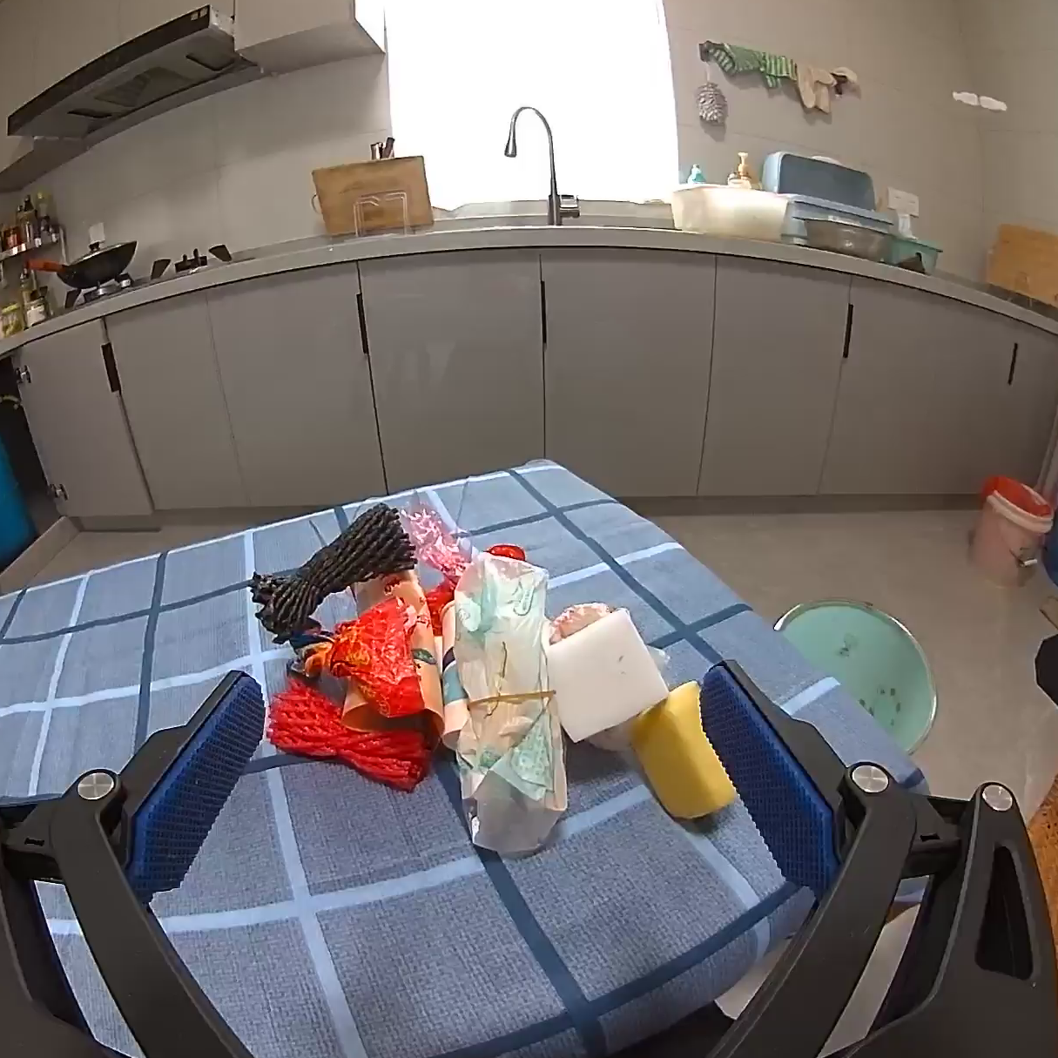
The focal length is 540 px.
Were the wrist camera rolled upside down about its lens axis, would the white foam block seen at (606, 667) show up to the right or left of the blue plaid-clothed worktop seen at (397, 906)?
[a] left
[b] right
a

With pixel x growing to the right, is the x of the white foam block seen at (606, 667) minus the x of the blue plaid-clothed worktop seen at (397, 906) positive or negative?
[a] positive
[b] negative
a

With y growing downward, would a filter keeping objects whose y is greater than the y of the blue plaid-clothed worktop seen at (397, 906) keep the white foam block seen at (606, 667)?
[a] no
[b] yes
a

